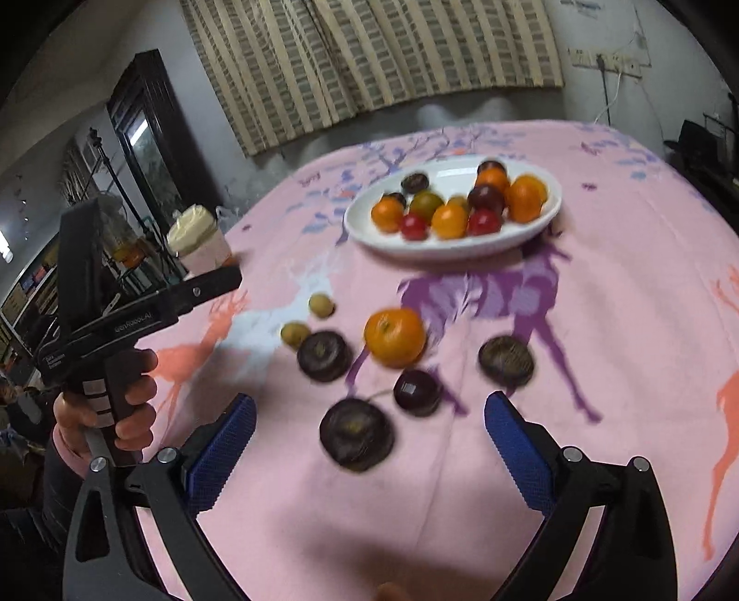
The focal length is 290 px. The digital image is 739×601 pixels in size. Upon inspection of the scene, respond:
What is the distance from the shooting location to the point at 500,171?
26.2cm

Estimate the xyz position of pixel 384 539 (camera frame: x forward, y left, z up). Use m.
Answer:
(0.116, -0.007, -0.118)

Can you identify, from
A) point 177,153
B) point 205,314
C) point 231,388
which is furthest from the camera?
point 177,153

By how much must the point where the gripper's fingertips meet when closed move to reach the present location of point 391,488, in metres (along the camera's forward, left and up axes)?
(0.008, -0.010, -0.060)

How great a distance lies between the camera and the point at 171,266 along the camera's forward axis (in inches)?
73.52

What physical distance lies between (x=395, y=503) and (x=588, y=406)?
0.407 feet

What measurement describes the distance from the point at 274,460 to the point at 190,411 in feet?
0.42

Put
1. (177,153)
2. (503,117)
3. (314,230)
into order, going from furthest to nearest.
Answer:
1. (177,153)
2. (503,117)
3. (314,230)

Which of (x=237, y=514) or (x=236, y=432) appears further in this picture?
(x=237, y=514)

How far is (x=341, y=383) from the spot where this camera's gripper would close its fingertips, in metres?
0.08

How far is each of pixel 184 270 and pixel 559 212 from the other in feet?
7.66

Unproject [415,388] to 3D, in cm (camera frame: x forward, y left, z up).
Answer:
(15.9, -2.5, -4.2)

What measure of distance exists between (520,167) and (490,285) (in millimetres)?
214

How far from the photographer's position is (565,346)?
6.20 inches

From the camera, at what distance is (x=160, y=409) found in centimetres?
24.6

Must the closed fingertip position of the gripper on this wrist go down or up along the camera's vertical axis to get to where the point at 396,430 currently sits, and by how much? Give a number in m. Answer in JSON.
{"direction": "down", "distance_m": 0.034}

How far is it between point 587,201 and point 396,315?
286 millimetres

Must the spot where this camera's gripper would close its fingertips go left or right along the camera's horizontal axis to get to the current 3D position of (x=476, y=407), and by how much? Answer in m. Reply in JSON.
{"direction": "right", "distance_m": 0.062}

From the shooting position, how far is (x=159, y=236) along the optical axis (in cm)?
164.1

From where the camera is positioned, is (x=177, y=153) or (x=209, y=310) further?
(x=177, y=153)

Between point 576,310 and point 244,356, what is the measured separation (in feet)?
0.96

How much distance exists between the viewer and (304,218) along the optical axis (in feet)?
1.48

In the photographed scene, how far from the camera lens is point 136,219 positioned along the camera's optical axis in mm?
1506

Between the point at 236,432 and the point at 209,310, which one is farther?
the point at 209,310

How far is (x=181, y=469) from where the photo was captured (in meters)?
0.06

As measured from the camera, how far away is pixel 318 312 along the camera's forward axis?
10.07 inches

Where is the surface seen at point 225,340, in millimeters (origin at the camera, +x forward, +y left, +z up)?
(289, 163, -29)
